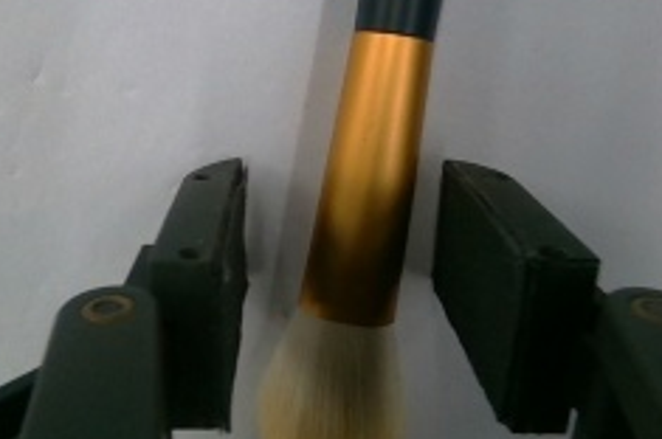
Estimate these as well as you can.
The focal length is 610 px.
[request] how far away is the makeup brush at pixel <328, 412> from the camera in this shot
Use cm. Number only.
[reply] 10.4
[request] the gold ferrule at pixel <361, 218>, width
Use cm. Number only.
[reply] 1.5
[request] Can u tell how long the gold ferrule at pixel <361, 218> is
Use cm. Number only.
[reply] 4.7
